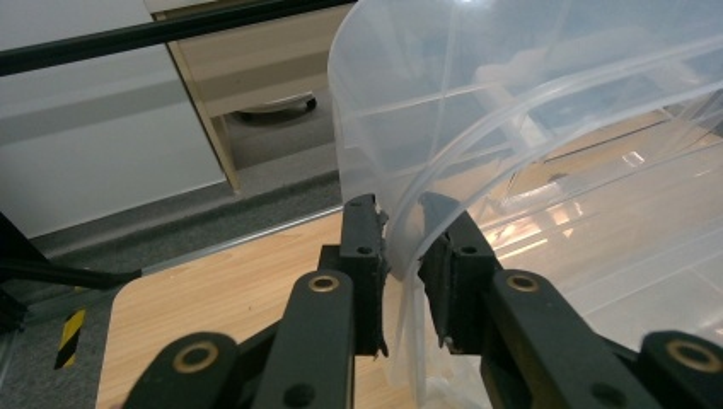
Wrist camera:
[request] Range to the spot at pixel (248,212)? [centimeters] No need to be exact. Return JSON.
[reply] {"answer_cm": 140}
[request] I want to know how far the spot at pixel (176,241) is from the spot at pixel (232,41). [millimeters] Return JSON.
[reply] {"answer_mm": 714}
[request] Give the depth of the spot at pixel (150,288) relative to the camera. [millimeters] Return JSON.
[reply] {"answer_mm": 407}
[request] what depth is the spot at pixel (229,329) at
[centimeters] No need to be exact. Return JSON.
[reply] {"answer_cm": 36}
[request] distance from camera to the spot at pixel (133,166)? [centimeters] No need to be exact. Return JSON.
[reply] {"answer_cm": 127}
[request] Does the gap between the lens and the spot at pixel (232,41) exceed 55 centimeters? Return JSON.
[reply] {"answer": true}
